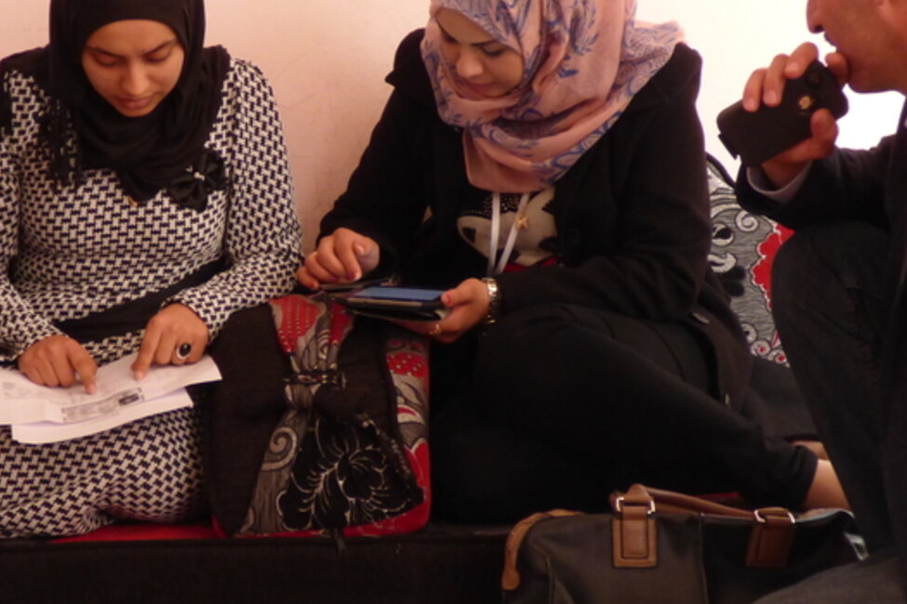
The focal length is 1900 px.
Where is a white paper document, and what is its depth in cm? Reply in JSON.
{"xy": [84, 407], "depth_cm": 255.8}
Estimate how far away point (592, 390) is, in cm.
249.1
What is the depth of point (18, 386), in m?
2.592
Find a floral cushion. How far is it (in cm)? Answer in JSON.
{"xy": [745, 262], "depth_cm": 301.4}
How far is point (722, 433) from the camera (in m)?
2.457
